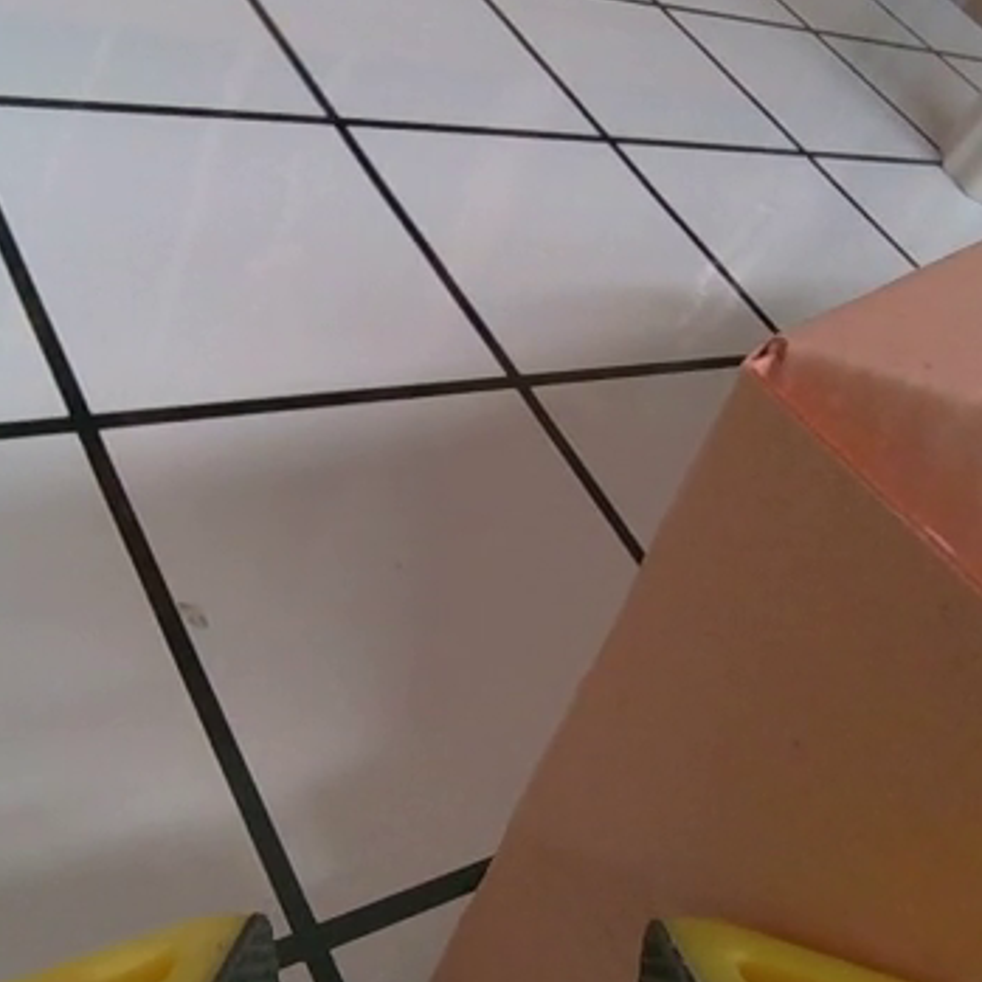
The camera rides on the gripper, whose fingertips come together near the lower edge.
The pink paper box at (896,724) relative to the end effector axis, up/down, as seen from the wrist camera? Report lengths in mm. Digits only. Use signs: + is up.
28
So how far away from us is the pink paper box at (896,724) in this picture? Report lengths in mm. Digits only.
77
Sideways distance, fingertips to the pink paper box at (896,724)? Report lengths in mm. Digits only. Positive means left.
-30
